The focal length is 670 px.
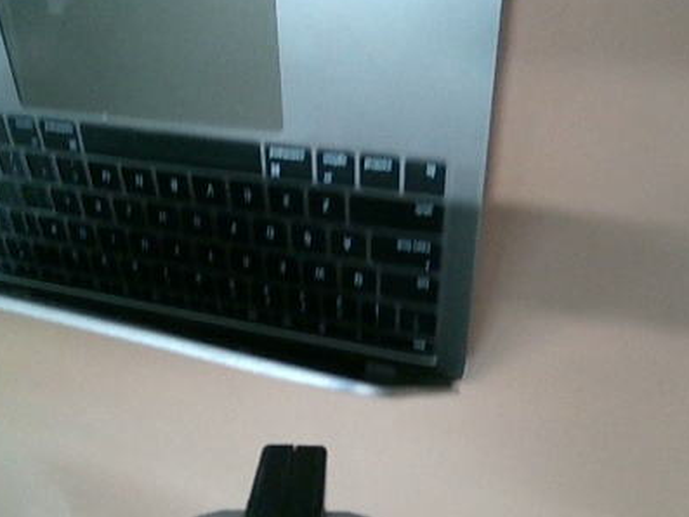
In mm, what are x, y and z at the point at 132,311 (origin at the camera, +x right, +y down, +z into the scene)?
(-116, 29, 367)

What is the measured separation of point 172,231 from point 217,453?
0.552ft

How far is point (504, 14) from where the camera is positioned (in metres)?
0.237

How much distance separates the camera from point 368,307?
12.43 inches

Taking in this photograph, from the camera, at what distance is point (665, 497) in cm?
33.3

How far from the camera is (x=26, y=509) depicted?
1.785 feet

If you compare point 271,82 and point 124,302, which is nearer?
point 271,82

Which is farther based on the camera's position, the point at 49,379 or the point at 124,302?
the point at 49,379

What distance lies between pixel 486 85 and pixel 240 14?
3.88 inches

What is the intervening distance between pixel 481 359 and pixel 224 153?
154 millimetres

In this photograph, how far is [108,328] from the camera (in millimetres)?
383

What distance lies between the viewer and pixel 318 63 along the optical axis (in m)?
0.259

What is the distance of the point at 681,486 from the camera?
1.072ft

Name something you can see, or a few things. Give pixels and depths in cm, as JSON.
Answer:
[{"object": "trackpad", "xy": [129, 18], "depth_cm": 27.3}]

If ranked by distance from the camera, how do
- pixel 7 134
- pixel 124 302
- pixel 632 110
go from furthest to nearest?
pixel 124 302 → pixel 7 134 → pixel 632 110

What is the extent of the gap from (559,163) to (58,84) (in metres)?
0.222

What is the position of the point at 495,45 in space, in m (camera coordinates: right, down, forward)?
(0.053, -0.075, 0.236)

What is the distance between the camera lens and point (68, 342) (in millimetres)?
412
